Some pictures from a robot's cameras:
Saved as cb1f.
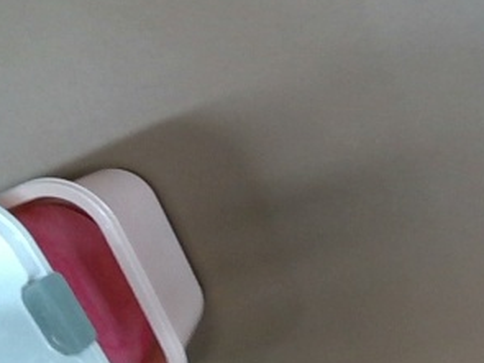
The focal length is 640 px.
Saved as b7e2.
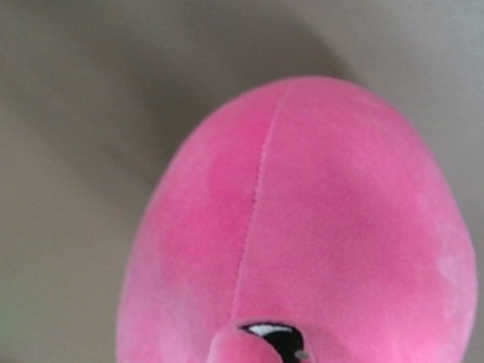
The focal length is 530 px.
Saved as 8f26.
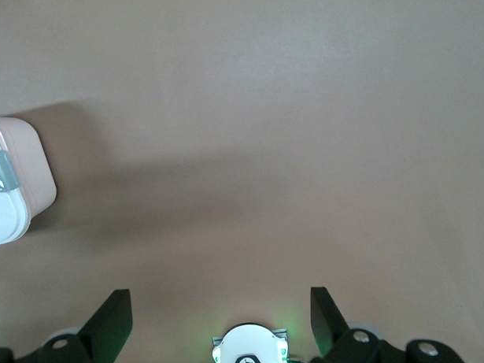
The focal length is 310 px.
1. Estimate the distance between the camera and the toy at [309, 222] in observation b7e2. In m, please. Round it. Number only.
0.19
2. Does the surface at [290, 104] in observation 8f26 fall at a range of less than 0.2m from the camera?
no
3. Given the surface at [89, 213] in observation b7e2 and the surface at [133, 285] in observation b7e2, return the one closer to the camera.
surface at [133, 285] in observation b7e2
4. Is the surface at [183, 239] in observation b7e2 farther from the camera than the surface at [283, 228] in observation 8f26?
no
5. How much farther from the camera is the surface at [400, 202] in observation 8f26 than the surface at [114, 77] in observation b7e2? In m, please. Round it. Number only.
0.22
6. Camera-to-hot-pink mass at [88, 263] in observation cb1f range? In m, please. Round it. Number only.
0.54
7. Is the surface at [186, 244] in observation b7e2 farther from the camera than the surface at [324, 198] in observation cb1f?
no
